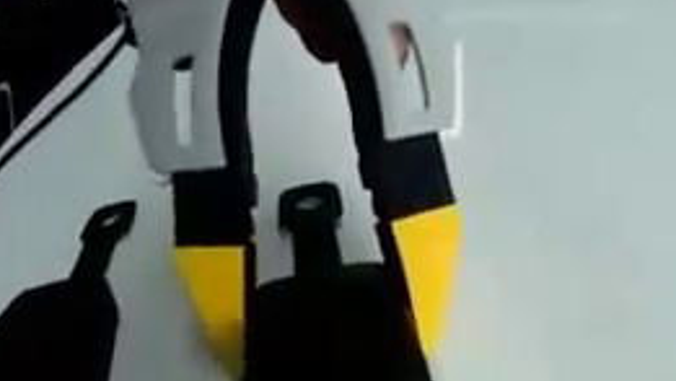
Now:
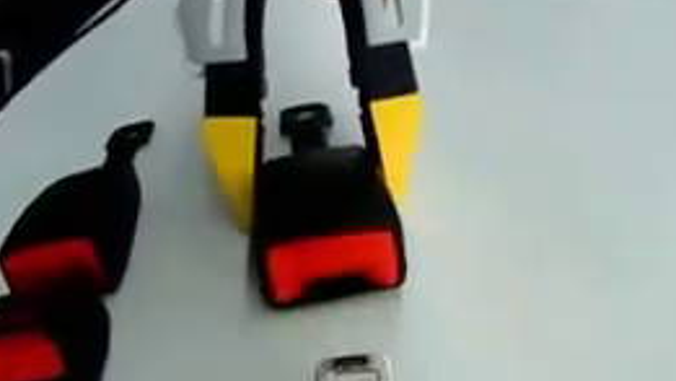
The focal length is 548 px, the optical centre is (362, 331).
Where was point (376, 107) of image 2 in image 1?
[399, 226]
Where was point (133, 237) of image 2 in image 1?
[108, 373]
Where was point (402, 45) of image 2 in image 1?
[430, 137]
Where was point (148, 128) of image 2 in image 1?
[130, 211]
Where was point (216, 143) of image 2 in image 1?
[194, 277]
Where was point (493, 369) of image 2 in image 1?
out of view
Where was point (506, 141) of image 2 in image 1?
[551, 230]
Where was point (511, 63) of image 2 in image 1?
[546, 116]
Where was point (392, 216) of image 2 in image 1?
out of view
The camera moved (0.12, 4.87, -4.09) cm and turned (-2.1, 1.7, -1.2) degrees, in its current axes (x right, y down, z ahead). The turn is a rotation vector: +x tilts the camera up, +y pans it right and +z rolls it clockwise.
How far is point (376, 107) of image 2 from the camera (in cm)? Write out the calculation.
In image 1: (399, 226)
Lens distortion: too large to triangulate
Depth by eye: about 19.9 cm
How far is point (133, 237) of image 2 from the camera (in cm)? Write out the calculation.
In image 1: (108, 373)
Lens distortion: too large to triangulate
Depth by eye: about 22.5 cm
